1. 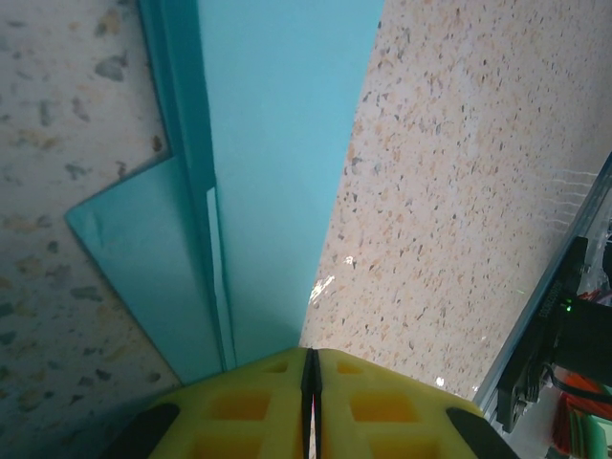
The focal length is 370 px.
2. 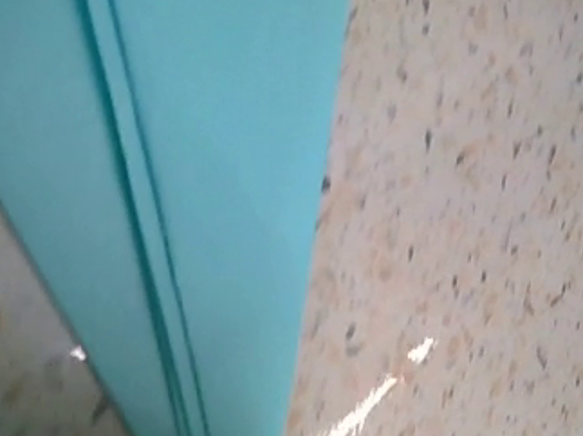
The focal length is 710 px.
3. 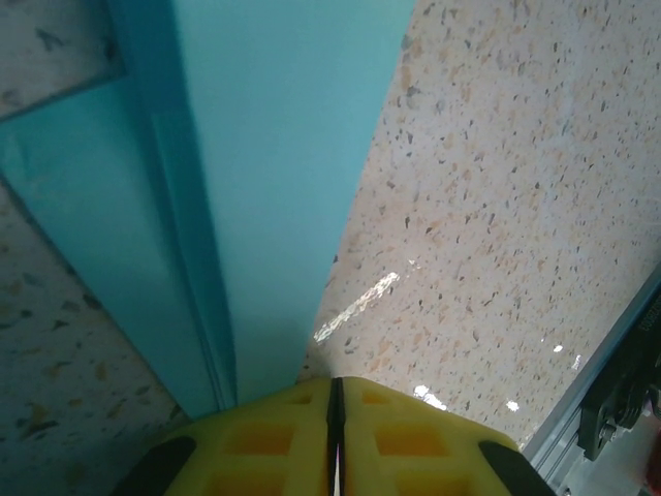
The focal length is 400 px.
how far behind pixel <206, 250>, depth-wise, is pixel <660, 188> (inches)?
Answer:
6.2 inches.
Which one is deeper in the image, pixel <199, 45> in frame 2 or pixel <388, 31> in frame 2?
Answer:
Pixel <388, 31> in frame 2.
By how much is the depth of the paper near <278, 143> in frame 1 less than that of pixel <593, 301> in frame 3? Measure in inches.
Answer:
5.0 inches.
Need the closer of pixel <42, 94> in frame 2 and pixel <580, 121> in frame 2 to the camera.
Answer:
Pixel <42, 94> in frame 2.
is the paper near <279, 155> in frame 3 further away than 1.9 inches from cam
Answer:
Yes.
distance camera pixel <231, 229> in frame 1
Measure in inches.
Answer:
2.9 inches.
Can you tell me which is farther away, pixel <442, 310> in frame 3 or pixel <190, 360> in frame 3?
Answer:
Pixel <442, 310> in frame 3.
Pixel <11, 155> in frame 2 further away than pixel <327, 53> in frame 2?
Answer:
No.
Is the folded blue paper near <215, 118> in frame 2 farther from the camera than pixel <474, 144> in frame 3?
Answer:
No.
